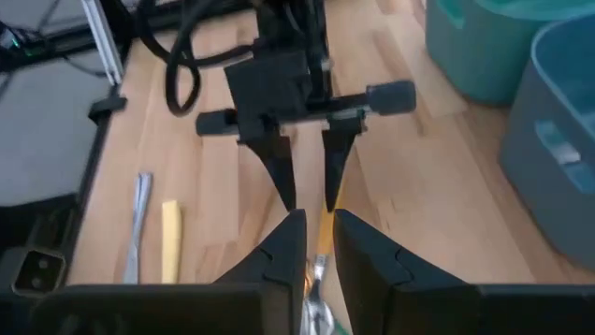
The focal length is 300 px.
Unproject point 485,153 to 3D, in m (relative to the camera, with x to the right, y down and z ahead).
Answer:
(0.195, -0.014, 0.314)

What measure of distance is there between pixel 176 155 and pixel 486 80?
1.198 feet

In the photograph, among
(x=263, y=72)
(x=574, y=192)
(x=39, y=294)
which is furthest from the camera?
(x=39, y=294)

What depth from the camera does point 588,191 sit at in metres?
0.202

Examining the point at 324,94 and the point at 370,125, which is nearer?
the point at 324,94

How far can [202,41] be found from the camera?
0.511 meters

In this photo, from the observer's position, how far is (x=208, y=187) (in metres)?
0.353

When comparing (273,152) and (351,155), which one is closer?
(273,152)

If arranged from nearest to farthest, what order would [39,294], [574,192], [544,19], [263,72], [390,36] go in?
[263,72] < [574,192] < [544,19] < [39,294] < [390,36]

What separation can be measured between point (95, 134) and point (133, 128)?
0.206 feet

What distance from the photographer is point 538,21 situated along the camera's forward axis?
237mm

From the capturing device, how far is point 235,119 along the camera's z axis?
0.262m

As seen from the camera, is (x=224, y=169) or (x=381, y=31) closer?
(x=224, y=169)

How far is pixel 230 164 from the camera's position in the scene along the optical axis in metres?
0.365

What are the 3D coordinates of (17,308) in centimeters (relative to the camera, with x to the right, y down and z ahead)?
(-26.8, 13.5, 28.5)

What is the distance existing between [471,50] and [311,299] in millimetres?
285

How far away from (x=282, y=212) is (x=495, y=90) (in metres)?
0.257

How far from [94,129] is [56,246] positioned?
187mm

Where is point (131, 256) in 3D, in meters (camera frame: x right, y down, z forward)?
(-0.178, 0.096, 0.320)

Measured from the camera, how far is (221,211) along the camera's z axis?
33.4cm

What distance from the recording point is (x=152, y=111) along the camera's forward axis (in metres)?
0.441

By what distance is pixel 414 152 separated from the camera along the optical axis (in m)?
0.330

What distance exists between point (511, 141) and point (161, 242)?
362mm
